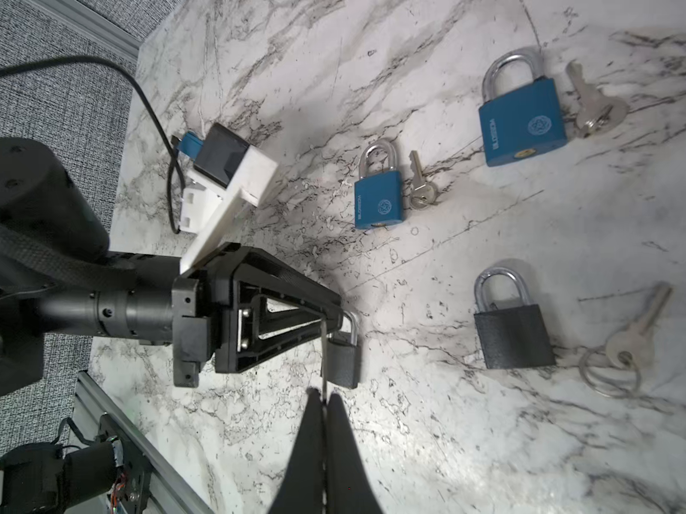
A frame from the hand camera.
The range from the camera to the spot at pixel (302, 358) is 25cm.
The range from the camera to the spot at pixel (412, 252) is 20cm.
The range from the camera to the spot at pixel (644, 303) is 14cm.
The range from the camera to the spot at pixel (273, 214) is 30cm.
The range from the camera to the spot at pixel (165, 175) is 47cm.
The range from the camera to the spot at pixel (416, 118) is 21cm.
